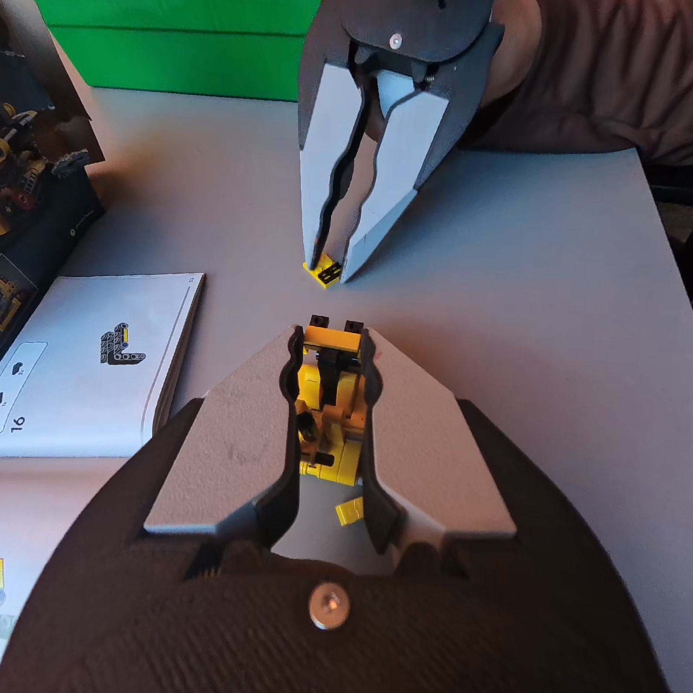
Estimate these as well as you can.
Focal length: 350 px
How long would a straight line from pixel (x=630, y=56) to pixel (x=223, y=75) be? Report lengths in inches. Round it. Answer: Approximately 12 in.
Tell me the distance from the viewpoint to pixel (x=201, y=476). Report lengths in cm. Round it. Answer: Approximately 7 cm.
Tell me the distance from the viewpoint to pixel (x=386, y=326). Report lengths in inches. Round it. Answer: Approximately 8 in.
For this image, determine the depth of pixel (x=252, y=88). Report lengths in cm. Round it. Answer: Approximately 33 cm.
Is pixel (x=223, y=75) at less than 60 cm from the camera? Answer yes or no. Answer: Yes.
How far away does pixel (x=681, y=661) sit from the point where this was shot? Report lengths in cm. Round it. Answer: Approximately 12 cm.
